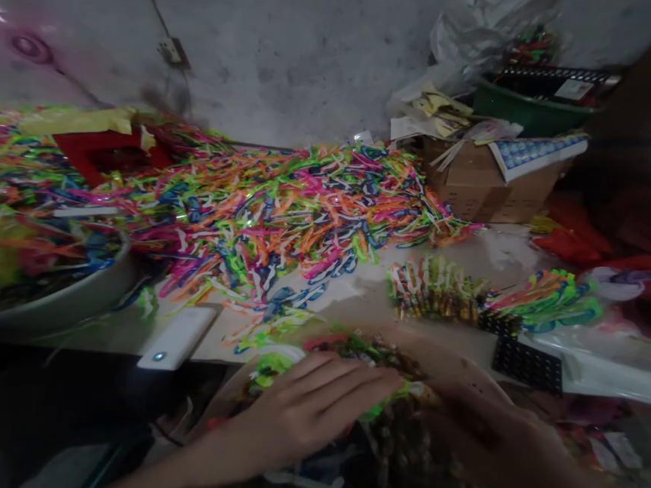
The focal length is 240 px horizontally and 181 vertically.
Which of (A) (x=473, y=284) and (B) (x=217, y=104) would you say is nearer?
(A) (x=473, y=284)

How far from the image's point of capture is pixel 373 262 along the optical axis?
689 millimetres

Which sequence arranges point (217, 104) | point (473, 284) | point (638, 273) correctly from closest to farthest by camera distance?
point (638, 273) → point (473, 284) → point (217, 104)

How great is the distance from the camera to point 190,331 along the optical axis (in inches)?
19.69

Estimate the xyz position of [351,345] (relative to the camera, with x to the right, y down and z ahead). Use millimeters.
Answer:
(41, 208, 359)

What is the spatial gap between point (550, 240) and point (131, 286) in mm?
1213

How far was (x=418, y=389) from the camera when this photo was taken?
0.165m

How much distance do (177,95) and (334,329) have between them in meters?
1.504

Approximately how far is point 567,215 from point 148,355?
1525mm

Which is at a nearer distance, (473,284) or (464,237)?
(473,284)

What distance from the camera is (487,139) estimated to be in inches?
23.80

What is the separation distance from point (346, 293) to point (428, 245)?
0.366 metres

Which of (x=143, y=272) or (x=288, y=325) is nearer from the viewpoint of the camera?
(x=288, y=325)

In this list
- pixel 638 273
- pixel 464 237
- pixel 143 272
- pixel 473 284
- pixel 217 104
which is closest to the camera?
pixel 638 273

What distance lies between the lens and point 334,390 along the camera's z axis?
0.162 metres

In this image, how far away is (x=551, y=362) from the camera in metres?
0.411

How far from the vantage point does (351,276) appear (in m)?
0.633

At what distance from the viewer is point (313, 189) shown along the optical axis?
77.0cm

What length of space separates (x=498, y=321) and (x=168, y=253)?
869mm

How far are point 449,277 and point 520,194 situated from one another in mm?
488

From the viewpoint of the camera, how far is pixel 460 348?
44.8cm

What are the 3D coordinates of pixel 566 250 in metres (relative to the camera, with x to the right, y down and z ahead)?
(0.734, 0.024, 0.639)

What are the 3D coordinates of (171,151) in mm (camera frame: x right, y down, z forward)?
(-651, -525, 1128)
